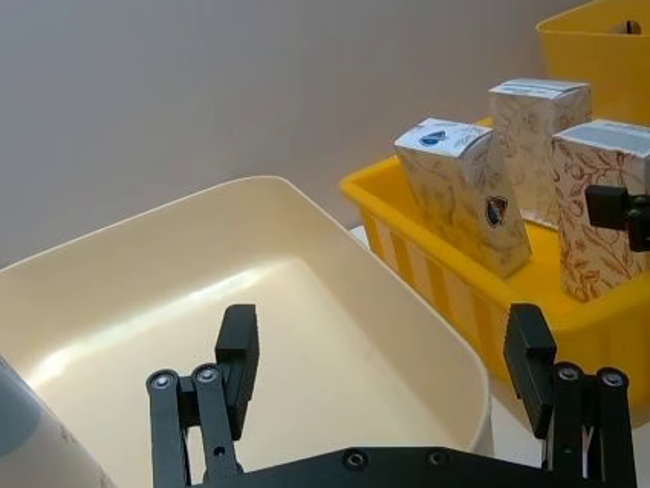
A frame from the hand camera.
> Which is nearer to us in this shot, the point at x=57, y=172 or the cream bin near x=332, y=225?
The cream bin near x=332, y=225.
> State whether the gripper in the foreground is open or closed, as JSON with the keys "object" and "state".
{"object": "gripper", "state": "open"}
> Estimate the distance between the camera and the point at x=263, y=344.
0.407m.
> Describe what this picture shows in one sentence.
A black two-fingered gripper is held over a cream plastic bin, beside a yellow bin holding three patterned cardboard boxes, with another yellow container behind.
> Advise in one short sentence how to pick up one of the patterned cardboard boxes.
Grip it gently by two opposite sides so the cardboard isn't crushed, then lift it straight up.
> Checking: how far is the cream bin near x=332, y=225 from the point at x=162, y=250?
0.172m.
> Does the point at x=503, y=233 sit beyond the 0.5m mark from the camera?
No.
